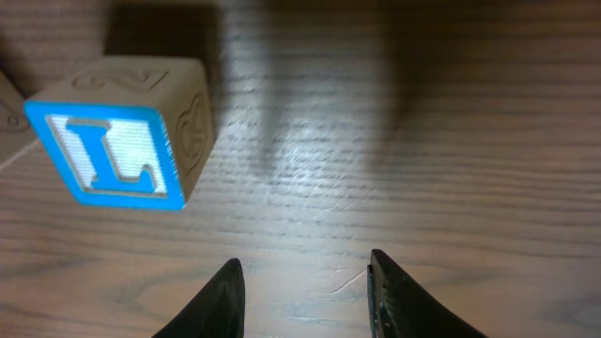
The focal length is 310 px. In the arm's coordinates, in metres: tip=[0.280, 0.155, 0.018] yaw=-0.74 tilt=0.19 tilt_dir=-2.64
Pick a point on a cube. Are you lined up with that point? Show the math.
Cube: pixel (122, 122)
Where the gripper would land: (302, 211)
Gap right in the picture ≈ -0.037 m
Gap up in the picture ≈ 0.054 m
Picture right, in the arm's axes = (cos(yaw), sin(yaw)) = (cos(-0.74), sin(-0.74)) = (0.738, -0.674)
Picture up, in the arm's axes = (-sin(yaw), cos(yaw)) = (0.674, 0.738)
Move = gap right × picture right + gap up × picture up = -0.037 × (0.738, -0.674) + 0.054 × (0.674, 0.738) = (0.009, 0.065) m
New position = tip + move = (0.280, 0.155) + (0.009, 0.065) = (0.289, 0.220) m
Distance to move = √(0.009² + 0.065²) = 0.066 m
Lined up (within 0.02 m)? 0.066 ≥ 0.02, so no
